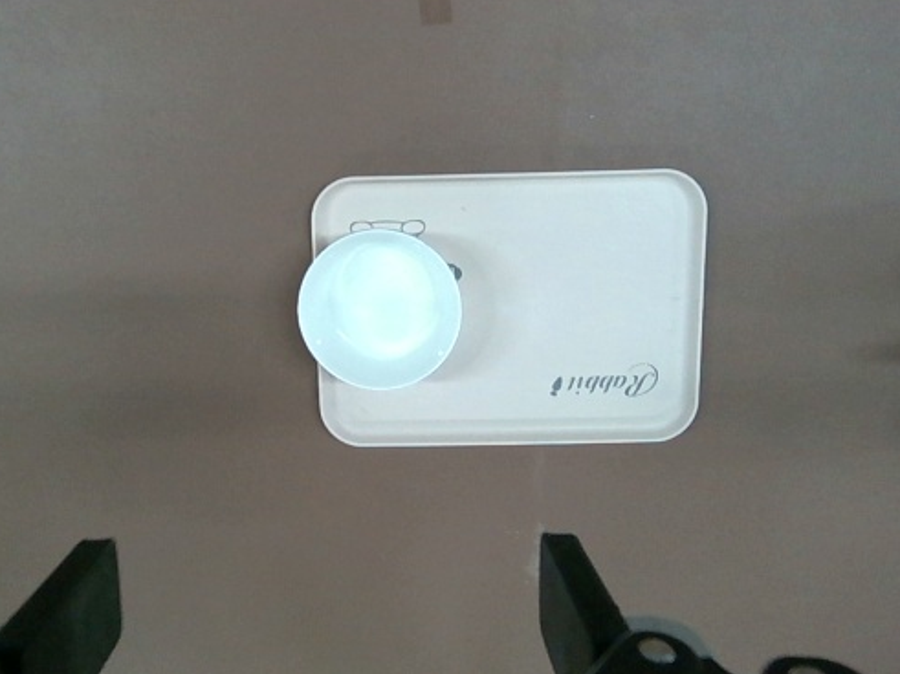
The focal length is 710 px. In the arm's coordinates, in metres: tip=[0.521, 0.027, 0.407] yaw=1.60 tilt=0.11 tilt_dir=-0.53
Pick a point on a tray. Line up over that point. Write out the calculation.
Tray: pixel (591, 273)
Going straight down, the gripper lands at: (393, 271)
Offset right in the image ≈ 0.155 m
Offset up in the image ≈ -0.008 m
Image right, in the arm's axes = (cos(yaw), sin(yaw)) = (cos(1.60), sin(1.60)) = (-0.029, 1.000)
Image up, in the arm's axes = (-sin(yaw), cos(yaw)) = (-1.000, -0.029)
Move = offset right * image right + offset up * image up = 0.155 * (-0.029, 1.000) + (-0.008) * (-1.000, -0.029) = (0.004, 0.155) m
New position = tip + move = (0.521, 0.027) + (0.004, 0.155) = (0.525, 0.182) m
Distance to move = sqrt(0.004^2 + 0.155^2) = 0.155 m
Lined up before the move (within 0.02 m)? 0.155 >= 0.02, so no
